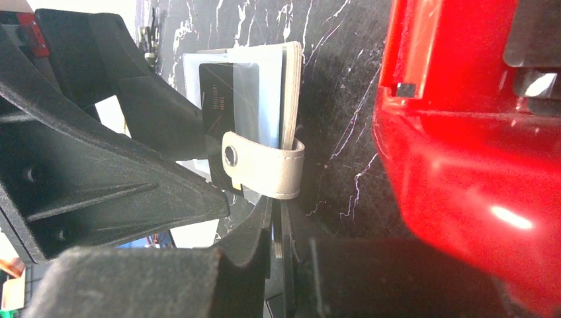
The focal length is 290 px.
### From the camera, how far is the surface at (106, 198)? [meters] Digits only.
0.120

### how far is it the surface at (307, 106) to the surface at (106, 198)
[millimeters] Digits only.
105

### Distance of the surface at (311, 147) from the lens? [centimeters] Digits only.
15.5

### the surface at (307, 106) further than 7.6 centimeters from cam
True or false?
true

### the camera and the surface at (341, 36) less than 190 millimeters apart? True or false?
true

